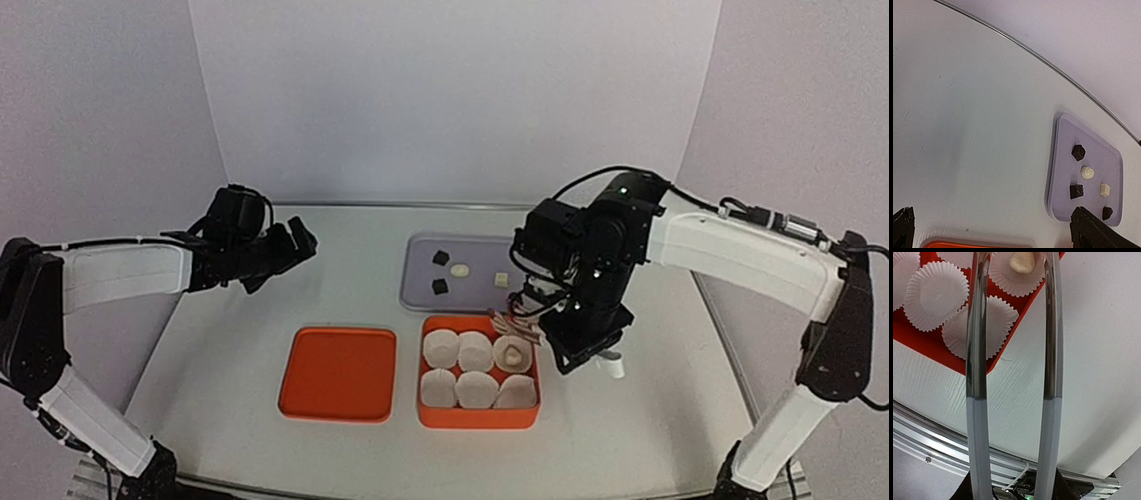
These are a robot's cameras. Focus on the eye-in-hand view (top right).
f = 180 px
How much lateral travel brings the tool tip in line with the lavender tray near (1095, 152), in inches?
9.9 to the right
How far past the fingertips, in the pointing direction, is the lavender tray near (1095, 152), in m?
0.276
